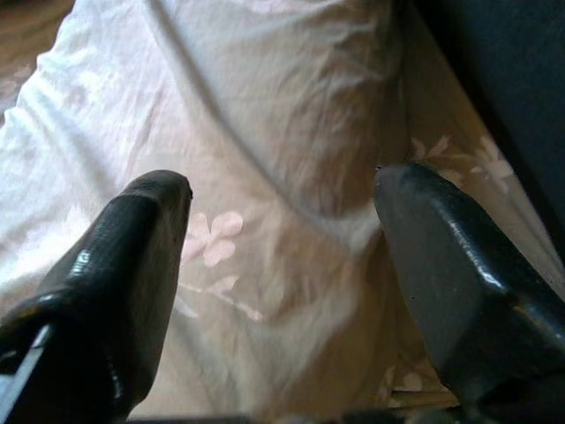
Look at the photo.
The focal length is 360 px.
Prompt: Report the depth value at pixel x=70, y=123.
Response: 11.2 inches.

Prompt: Report the depth value at pixel x=146, y=245.
Response: 2.6 inches.

Prompt: Report the depth value at pixel x=283, y=152.
Response: 8.8 inches.

Prompt: Report the depth value at pixel x=78, y=79.
Response: 12.1 inches.

